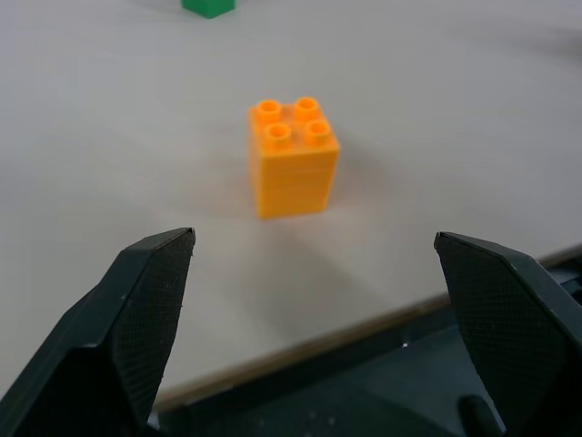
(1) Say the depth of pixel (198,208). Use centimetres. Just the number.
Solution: 15.3
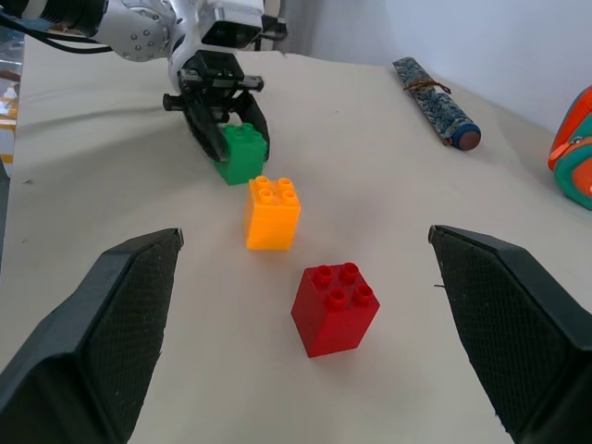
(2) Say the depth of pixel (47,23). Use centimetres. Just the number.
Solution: 28.8
